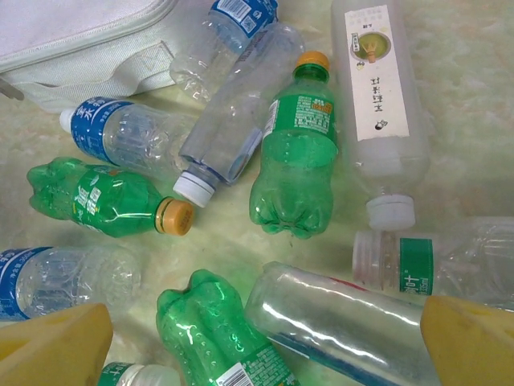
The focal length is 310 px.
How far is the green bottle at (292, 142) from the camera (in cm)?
23.6
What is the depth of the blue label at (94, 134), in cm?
29.9
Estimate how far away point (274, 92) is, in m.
0.28
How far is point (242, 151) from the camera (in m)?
0.27
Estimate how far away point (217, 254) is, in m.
0.27
